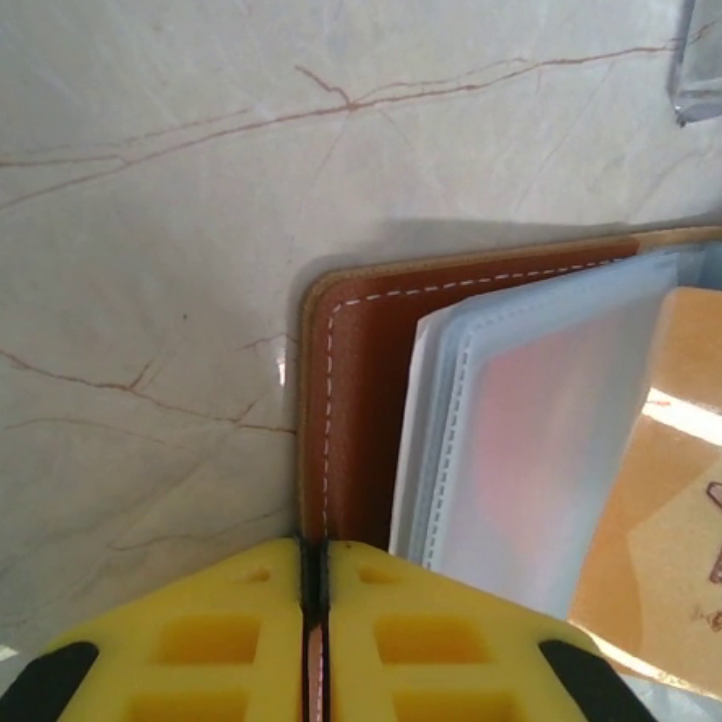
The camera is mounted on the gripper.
Prompt: hand lined up w/ the card holder at (353, 350) to within 2 cm?
[A] No
[B] Yes
Response: [A] No

